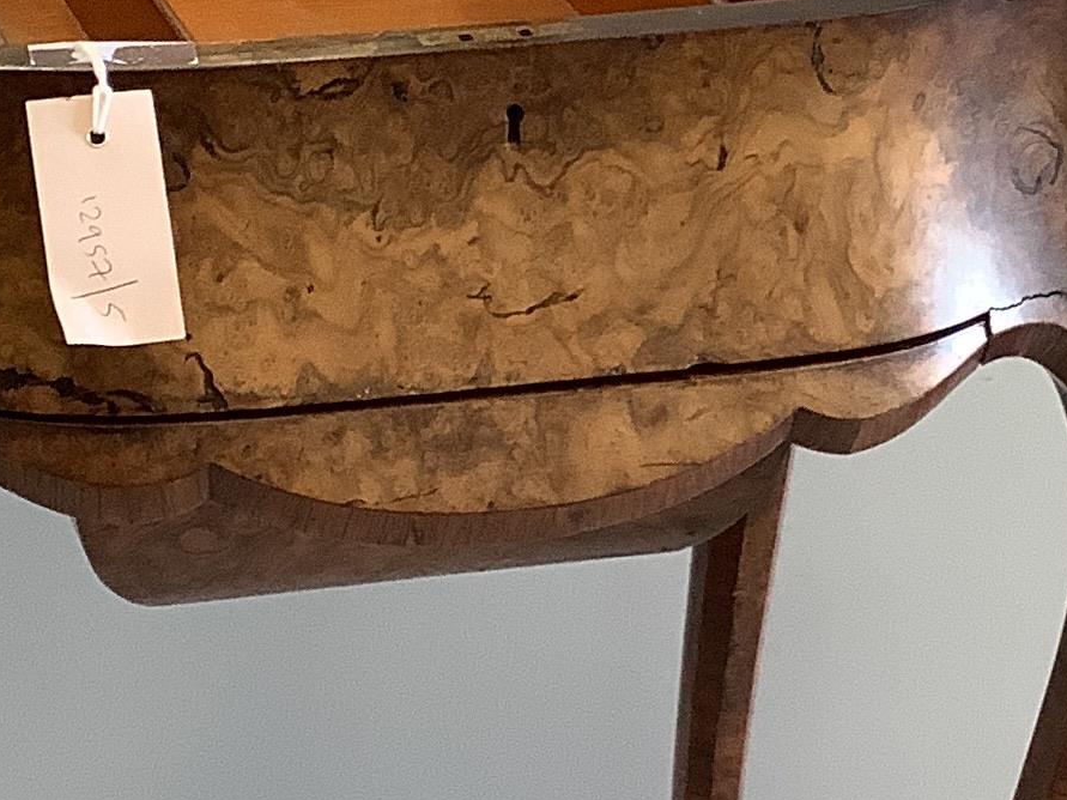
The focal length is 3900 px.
distance from camera to the spot at pixel column 316, row 477 (inches)? Format: JSON
Answer:
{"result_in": 47.3}
How far away from the viewer does the beige paper tag sit (inches)? Format: JSON
Answer:
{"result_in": 45.5}
Is the spot at pixel column 531, row 186 at less than 26 in from the camera? Format: JSON
Answer:
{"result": false}
What's the camera's distance to the spot at pixel column 784, row 85 (inches)? Format: JSON
Answer:
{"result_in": 47.0}
What's the distance to the spot at pixel column 356, row 129 from the camera position (inches)? Format: JSON
Answer:
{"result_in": 46.0}
